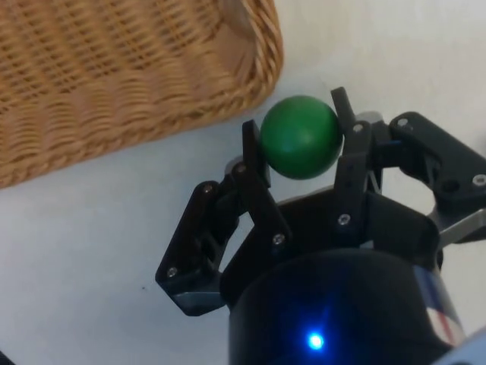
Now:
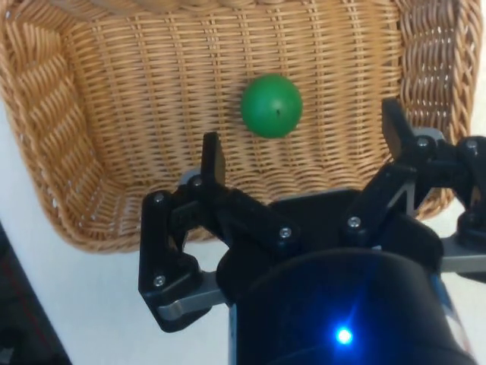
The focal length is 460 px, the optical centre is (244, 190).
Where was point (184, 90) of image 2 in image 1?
out of view
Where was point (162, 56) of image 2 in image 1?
out of view
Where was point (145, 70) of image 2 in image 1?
out of view
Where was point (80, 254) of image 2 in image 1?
out of view
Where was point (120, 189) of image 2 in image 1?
out of view
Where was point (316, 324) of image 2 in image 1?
on the gripper
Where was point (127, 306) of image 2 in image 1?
[12, 277]
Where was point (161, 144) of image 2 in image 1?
out of view
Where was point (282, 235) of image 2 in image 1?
moved
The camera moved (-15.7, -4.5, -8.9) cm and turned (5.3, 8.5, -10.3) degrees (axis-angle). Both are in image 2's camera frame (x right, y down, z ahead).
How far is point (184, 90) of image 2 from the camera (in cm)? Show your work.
Same point in image 1: out of view, so can't triangulate
Depth by eye ≈ 34.4 cm
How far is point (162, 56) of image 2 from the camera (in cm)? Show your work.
Same point in image 1: out of view, so can't triangulate
Depth by eye ≈ 33.3 cm
